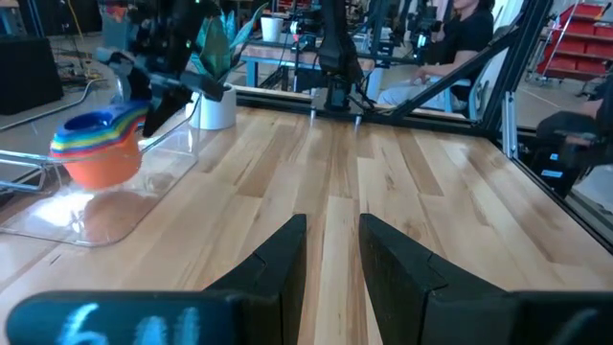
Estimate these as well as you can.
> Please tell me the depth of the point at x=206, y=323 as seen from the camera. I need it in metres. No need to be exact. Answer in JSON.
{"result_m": 0.04}
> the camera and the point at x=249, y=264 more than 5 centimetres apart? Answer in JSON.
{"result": true}
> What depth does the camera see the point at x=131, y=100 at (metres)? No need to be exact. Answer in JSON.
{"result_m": 0.40}
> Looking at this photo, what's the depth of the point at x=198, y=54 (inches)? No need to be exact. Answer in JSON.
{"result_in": 22}
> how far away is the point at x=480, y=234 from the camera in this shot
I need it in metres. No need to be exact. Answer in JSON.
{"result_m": 0.40}
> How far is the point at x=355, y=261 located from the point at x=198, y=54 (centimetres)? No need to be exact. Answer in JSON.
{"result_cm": 45}
